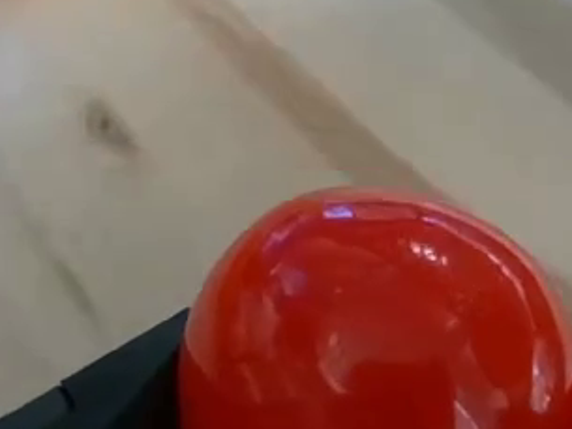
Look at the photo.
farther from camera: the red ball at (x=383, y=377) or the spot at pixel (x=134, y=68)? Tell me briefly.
The spot at pixel (x=134, y=68) is further.
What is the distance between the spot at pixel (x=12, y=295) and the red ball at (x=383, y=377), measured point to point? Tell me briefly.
They're about 9.6 cm apart.
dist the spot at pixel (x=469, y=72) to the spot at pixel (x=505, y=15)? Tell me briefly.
I'd say 2.3 cm.
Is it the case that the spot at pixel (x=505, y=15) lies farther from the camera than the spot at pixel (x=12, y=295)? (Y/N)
Y
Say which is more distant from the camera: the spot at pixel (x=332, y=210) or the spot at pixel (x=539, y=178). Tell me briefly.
The spot at pixel (x=539, y=178).
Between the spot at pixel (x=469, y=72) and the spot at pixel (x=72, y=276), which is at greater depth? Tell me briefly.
Farther: the spot at pixel (x=469, y=72)
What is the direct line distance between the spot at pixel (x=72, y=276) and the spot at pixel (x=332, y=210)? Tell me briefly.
My estimate is 7.7 cm.
